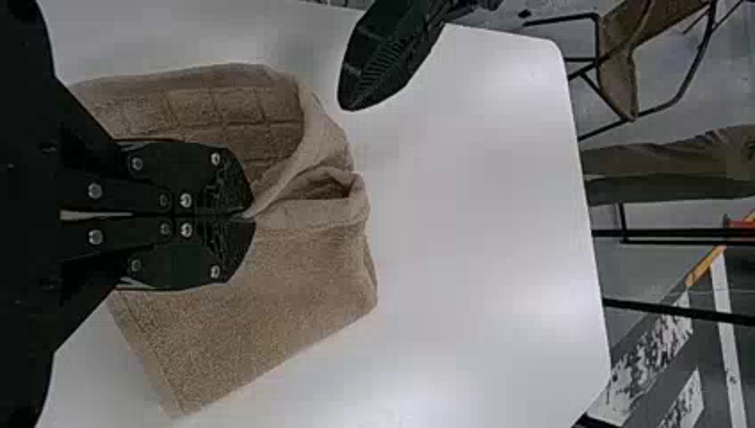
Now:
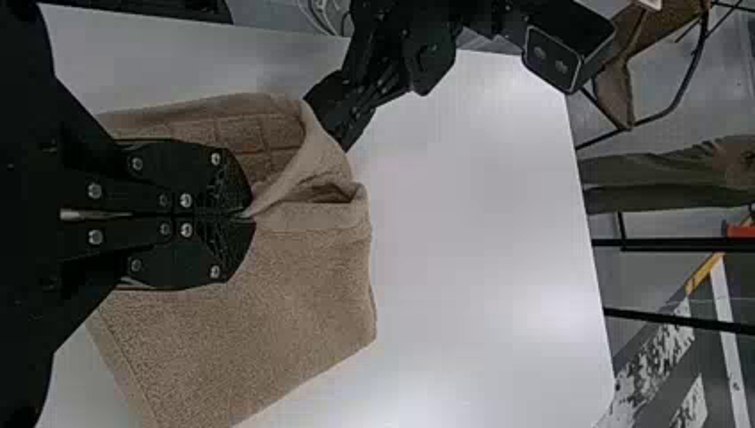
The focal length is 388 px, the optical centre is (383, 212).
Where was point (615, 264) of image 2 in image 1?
[615, 255]
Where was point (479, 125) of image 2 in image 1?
[482, 103]
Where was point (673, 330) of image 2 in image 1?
[672, 323]
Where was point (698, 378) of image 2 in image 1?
[696, 371]
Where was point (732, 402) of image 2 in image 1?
[729, 395]
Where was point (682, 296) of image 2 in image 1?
[683, 289]
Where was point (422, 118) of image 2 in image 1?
[424, 93]
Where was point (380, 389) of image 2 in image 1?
[378, 361]
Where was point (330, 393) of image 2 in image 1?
[329, 362]
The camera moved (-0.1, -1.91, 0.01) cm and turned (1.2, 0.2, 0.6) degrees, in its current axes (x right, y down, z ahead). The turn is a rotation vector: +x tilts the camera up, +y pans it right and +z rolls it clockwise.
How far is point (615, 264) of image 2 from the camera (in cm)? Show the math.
In image 1: (615, 255)
Lens distortion: small
With the camera's turn undone = (615, 255) rotated by (-1.2, -0.2, -0.6) degrees = (614, 261)
Shift in y = 261 − 264 = -3 px, too small to triangulate
Depth ≈ 269.2 cm
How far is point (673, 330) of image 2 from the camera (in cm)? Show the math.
In image 1: (672, 323)
Lens distortion: small
With the camera's turn undone = (672, 323) rotated by (-1.2, -0.2, -0.6) degrees = (673, 328)
Shift in y = 328 − 330 = -2 px, too small to triangulate
Depth ≈ 323.3 cm
